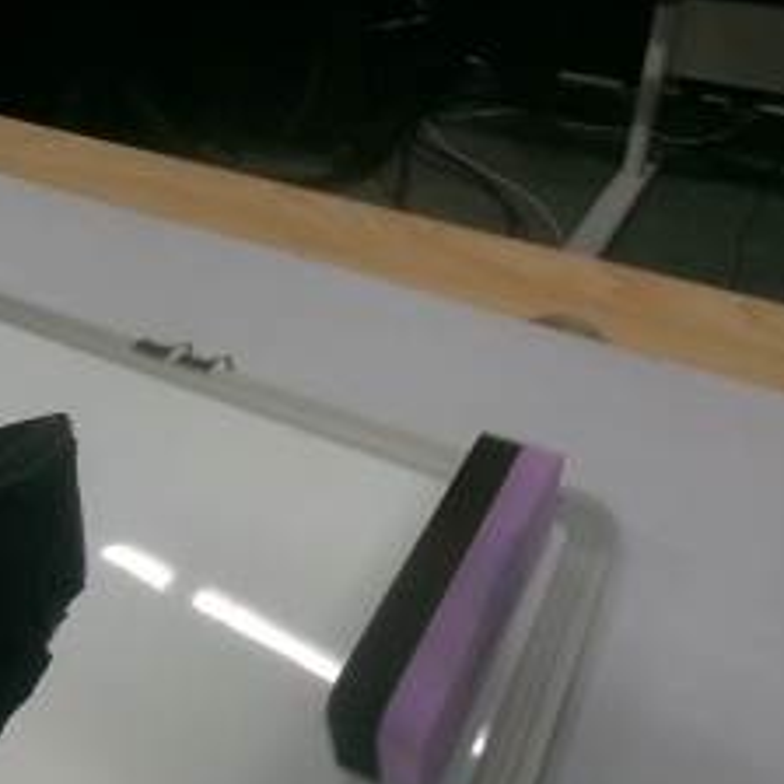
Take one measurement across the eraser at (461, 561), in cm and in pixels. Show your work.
True size ≈ 10.8 cm
Opposite edges: (368, 774), (513, 443)
Apparent size = √((513 - 368)² + (774 - 443)²) = 361 px
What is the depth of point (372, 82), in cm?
170.2
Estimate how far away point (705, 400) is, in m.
0.35
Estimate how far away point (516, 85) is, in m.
1.93
